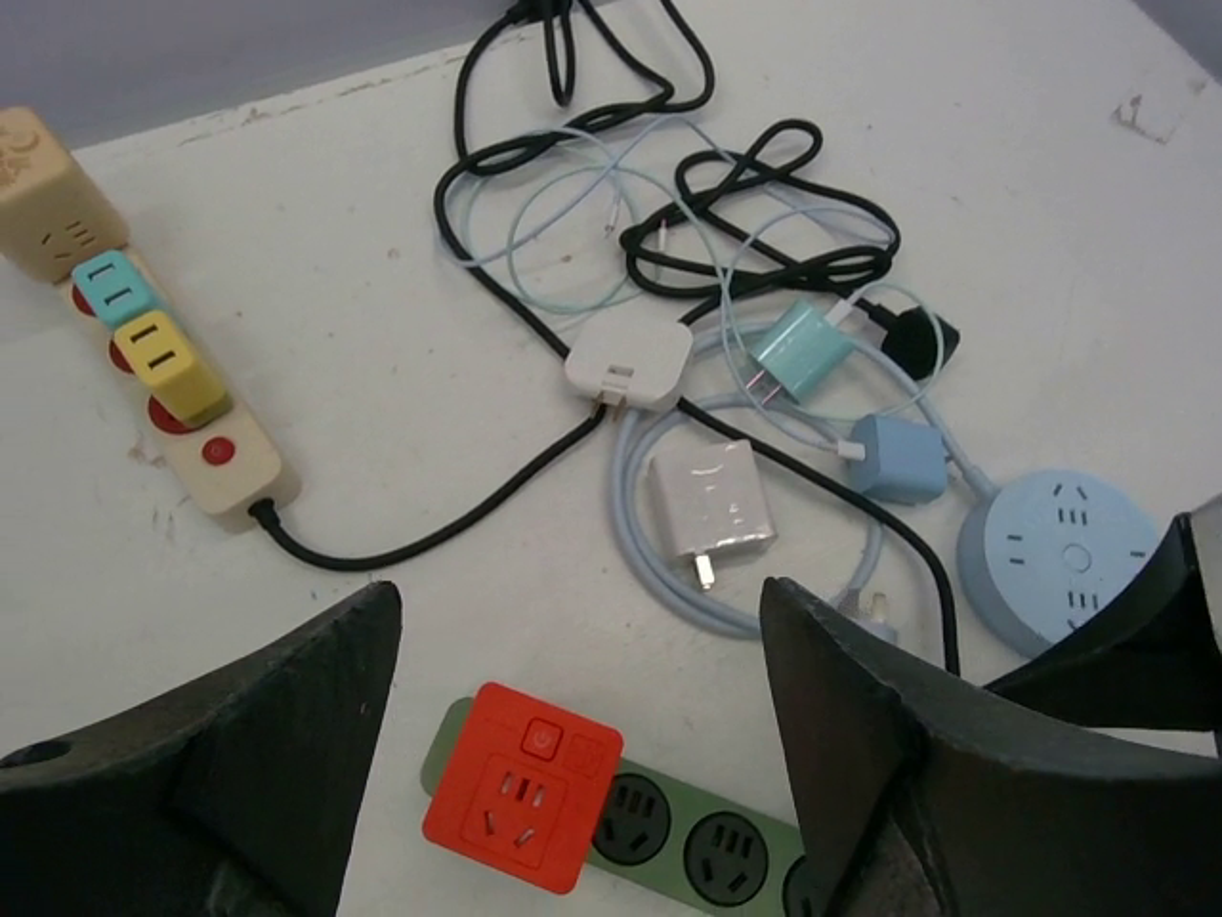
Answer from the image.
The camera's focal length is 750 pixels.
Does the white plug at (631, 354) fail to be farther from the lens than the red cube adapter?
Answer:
No
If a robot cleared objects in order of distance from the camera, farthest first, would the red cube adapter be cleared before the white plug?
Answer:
No
